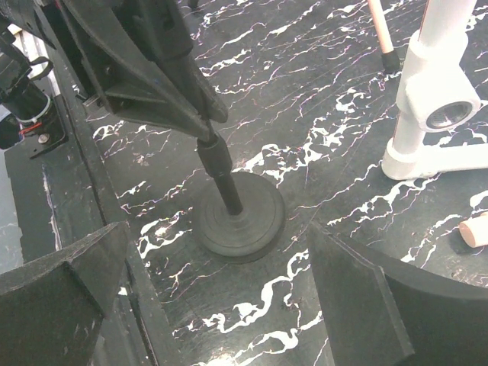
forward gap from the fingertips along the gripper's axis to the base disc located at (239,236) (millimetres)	107
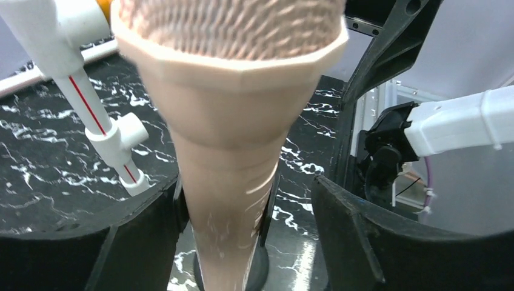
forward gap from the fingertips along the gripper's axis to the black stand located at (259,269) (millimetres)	26
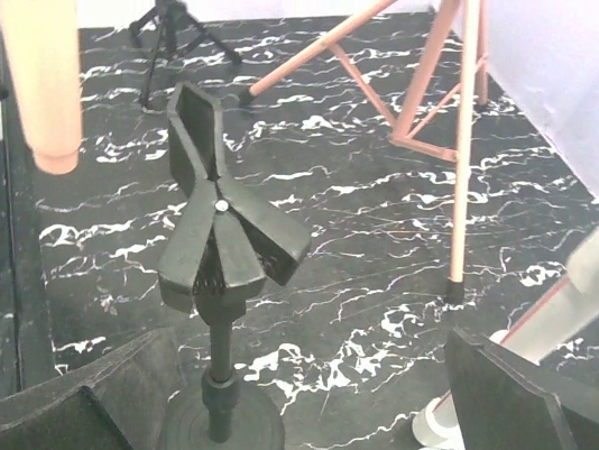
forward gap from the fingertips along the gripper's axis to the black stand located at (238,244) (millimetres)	28
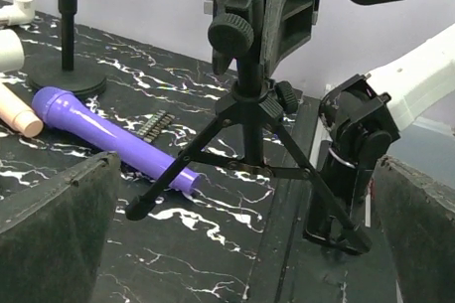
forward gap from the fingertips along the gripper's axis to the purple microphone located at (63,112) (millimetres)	248
